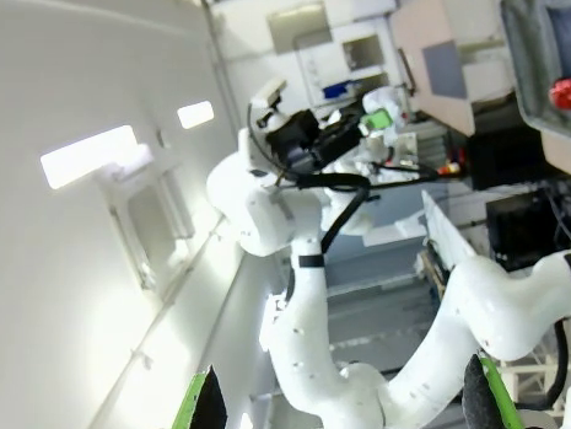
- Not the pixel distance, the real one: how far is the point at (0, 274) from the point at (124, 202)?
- ~1.17 meters
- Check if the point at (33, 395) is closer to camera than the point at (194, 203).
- yes
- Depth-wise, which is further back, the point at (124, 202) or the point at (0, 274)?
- The more distant is the point at (124, 202).
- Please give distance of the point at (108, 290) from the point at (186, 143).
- That's roughly 1.95 meters.
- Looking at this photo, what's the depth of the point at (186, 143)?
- I'd say 3.93 meters.
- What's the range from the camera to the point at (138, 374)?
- 2.26 meters from the camera.
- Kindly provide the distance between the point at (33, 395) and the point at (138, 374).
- I get 0.78 meters.
